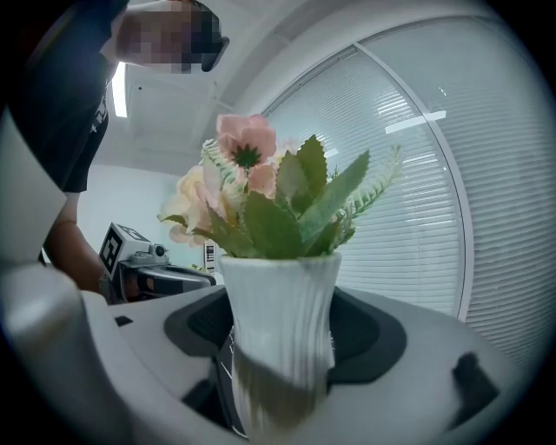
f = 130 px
From where the camera stands, is the ribbed white vase at [283, 322] or the spot at [166, 176] closer?
Options: the ribbed white vase at [283, 322] | the spot at [166, 176]
Answer: the ribbed white vase at [283, 322]
what's the real distance the spot at [188, 159] to the ribbed white vase at [283, 322]
Options: 8827 millimeters | 3553 millimeters | 5600 millimeters
Answer: 3553 millimeters
Looking at this photo, what's the depth of the spot at [188, 159]?
Options: 1561 millimeters | 2529 millimeters
Answer: 2529 millimeters
Q: distance between the spot at [252, 274] and the spot at [335, 163]?
Options: 1231 millimeters | 673 millimeters | 368 millimeters | 201 millimeters
Answer: 673 millimeters
Determine the distance from the spot at [360, 133] to the spot at [350, 283].
Options: 677 millimeters | 313 millimeters | 1462 millimeters
Answer: 677 millimeters
Depth to the spot at [191, 276], please.
Options: 73 millimeters | 144 millimeters
Answer: 144 millimeters
Which lies at a shorter distance from the camera: the spot at [252, 274] or the spot at [350, 283]?
Options: the spot at [350, 283] | the spot at [252, 274]
Answer: the spot at [252, 274]
How far is it from the spot at [166, 176] over to the spot at [191, 276]?
Options: 1963 millimeters | 3238 millimeters | 5339 millimeters
Answer: 3238 millimeters
